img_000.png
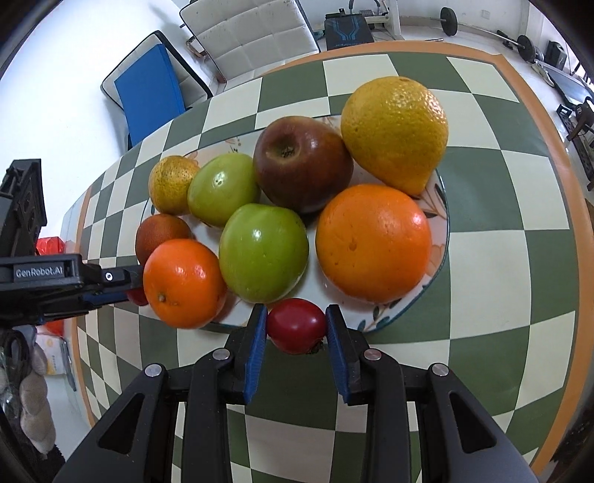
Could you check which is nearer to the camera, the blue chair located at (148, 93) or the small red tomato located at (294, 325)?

The small red tomato.

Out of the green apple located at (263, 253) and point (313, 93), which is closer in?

The green apple located at (263, 253).

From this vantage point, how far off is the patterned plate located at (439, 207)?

4.8 inches.

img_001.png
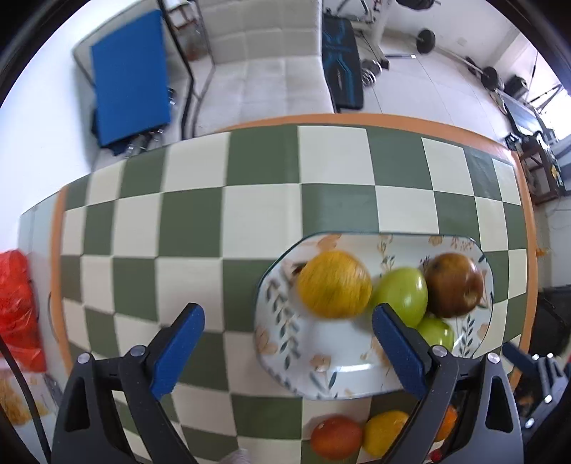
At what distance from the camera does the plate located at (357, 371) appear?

7.4 inches.

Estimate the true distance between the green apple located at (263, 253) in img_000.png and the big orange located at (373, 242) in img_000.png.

2.2 inches.

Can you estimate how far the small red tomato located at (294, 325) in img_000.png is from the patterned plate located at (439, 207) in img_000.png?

4.4 inches.

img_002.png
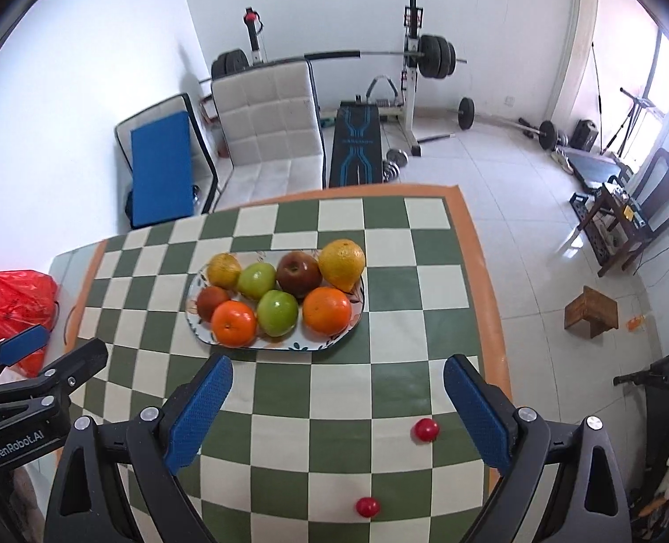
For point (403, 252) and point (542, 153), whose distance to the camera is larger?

Point (542, 153).

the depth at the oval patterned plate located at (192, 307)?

15.6 inches.

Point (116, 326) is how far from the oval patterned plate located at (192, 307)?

8.7 inches.

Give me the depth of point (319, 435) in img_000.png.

5.6 inches.

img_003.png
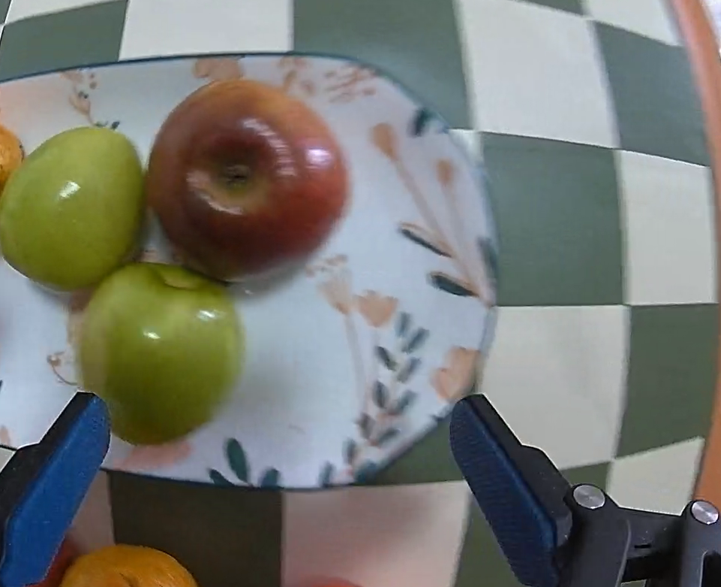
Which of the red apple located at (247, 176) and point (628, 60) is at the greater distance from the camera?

Point (628, 60).

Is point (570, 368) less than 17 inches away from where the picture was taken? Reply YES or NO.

YES.

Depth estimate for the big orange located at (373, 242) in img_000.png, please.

3.9 inches.

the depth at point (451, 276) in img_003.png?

6.8 inches.

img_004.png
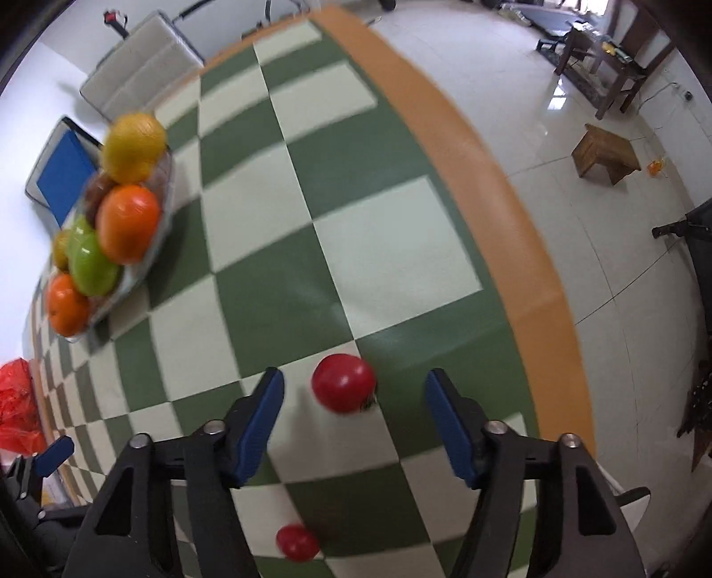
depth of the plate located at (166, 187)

6.5 inches.

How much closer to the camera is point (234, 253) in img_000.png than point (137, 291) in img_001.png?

3.5 inches.

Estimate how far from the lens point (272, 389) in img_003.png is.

6.9 inches.

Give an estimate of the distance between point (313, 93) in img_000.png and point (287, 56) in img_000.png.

28.9 inches.

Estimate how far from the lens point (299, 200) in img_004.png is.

6.7 inches.

